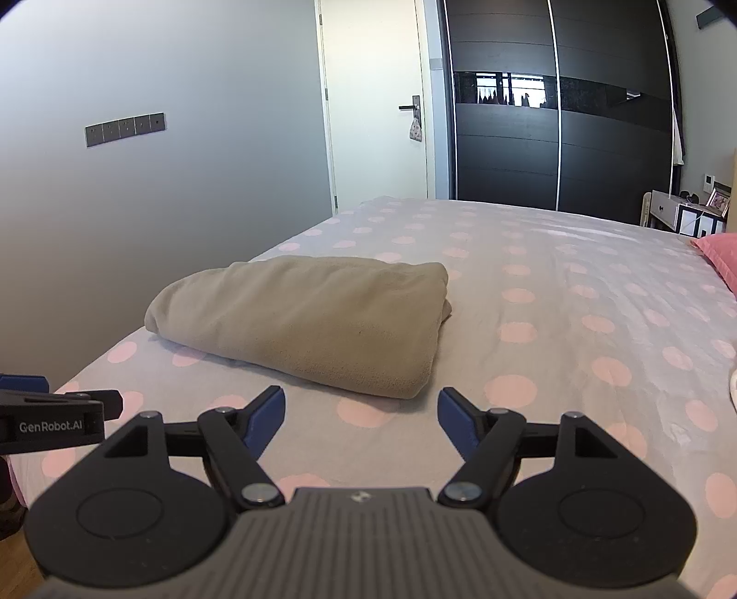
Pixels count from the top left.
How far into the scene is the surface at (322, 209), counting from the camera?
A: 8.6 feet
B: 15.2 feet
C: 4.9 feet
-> A
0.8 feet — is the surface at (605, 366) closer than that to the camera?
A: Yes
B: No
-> B
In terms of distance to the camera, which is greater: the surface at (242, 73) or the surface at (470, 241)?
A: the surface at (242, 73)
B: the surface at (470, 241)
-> A
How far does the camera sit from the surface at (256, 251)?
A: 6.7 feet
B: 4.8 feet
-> A
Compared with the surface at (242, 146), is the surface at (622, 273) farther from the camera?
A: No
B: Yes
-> A
